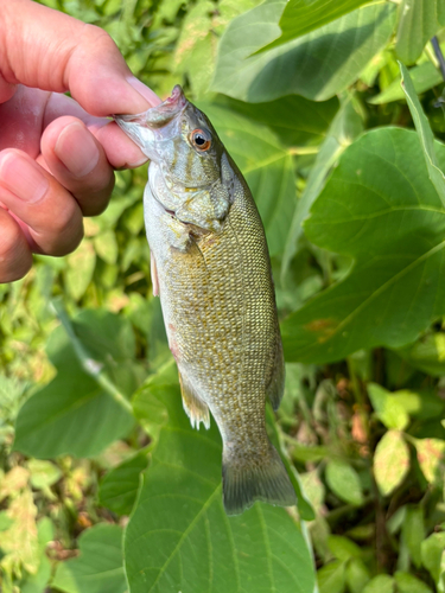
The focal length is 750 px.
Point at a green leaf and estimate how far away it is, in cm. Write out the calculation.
Position in the image: (319, 173)
Endpoints: (281, 280), (353, 104)
Size in the image = √((353 - 281)² + (280 - 104)²) = 190 px
True size ≈ 7.2 cm
Depth = focal length × true size / size in the image = 750 × 7.2 / 190 = 28.4 cm
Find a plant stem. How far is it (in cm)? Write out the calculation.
Position in the image: (89, 361)
Endpoints: (51, 301), (132, 414)
Size in the image = √((132 - 51)² + (414 - 301)²) = 139 px
True size ≈ 6.7 cm
Depth = focal length × true size / size in the image = 750 × 6.7 / 139 = 36.2 cm
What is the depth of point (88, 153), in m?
0.23
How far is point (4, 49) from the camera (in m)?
0.25
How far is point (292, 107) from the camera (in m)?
0.32
